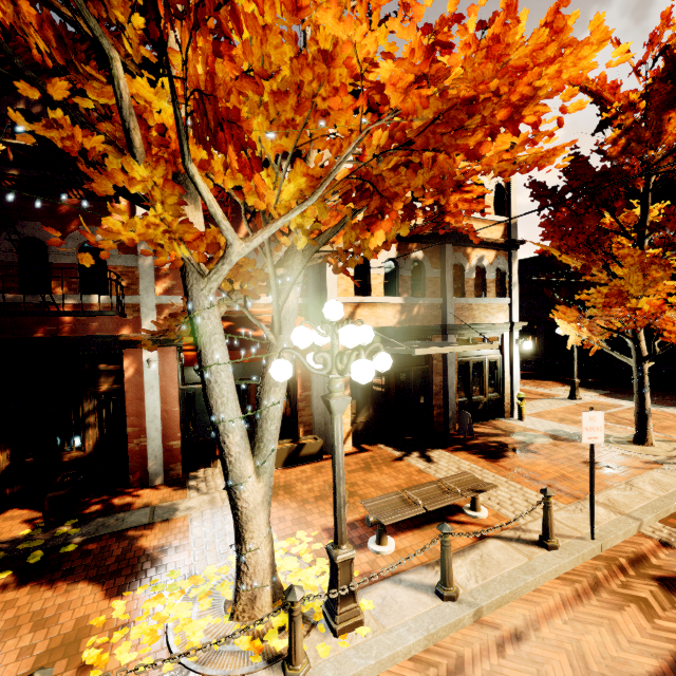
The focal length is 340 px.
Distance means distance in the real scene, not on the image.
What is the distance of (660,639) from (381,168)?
5.83 m

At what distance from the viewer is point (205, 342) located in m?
3.69

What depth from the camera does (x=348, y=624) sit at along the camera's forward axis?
12.3 feet

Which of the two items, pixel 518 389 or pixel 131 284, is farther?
pixel 518 389

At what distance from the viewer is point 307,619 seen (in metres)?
3.94

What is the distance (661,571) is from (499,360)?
7.80m

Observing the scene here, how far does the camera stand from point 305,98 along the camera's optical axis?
2.98 m

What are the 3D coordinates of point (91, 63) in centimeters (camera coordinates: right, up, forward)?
(-307, 341, 421)

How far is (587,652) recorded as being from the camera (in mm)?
3604

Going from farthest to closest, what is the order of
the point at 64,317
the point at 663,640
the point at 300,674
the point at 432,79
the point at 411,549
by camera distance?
1. the point at 64,317
2. the point at 411,549
3. the point at 663,640
4. the point at 300,674
5. the point at 432,79

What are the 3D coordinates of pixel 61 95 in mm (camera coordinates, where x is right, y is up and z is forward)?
(-1993, 1750, 2439)

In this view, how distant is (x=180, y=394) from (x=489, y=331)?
9676 mm

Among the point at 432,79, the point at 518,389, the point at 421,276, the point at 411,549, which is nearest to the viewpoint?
the point at 432,79

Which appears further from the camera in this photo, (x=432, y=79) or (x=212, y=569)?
(x=212, y=569)

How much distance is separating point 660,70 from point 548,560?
9996mm

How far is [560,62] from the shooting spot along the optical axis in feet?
8.71

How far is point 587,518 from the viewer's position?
19.0ft

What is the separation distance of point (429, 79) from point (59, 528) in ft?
27.9

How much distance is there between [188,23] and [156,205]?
1.50 m

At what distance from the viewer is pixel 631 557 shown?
5023 millimetres

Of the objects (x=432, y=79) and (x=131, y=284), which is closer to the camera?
(x=432, y=79)

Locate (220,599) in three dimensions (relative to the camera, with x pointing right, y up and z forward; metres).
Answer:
(-1.49, -3.30, 4.27)

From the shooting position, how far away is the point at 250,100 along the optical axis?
9.34ft
